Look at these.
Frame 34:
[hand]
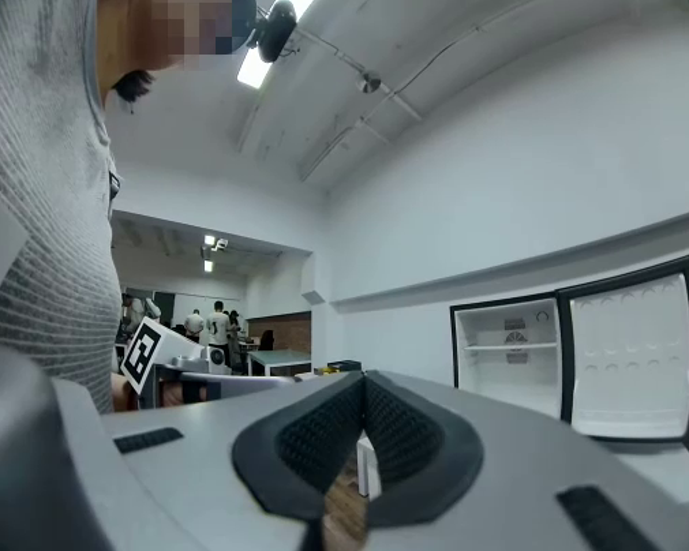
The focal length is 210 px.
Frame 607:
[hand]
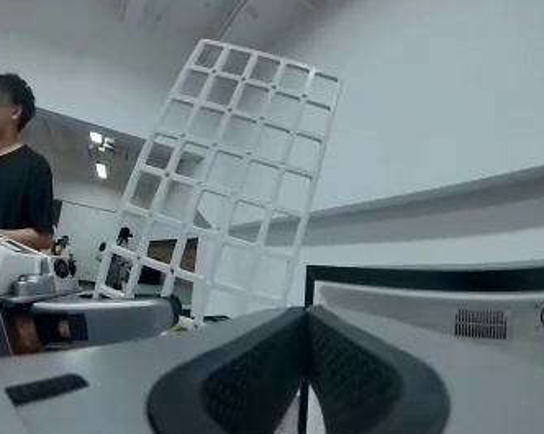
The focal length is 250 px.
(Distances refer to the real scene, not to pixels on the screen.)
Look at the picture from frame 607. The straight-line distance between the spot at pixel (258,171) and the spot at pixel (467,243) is 1.43 m.
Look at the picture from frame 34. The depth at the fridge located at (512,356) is 0.70 m.
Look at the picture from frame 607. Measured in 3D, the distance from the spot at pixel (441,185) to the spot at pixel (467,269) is 0.68 m.
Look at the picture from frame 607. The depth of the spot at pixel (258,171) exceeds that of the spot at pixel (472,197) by 1.12 m.
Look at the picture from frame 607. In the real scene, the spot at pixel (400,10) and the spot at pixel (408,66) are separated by 0.38 m, point to point.
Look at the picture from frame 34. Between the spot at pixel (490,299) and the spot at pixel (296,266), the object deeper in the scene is the spot at pixel (296,266).
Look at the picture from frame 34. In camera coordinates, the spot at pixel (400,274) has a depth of 1.77 m.
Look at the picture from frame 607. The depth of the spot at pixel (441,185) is 0.73 m.
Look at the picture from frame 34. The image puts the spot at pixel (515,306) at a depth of 0.58 m.
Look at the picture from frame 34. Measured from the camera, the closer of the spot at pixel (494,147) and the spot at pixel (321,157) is the spot at pixel (494,147).
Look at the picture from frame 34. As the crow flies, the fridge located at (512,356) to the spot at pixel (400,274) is 1.16 m.
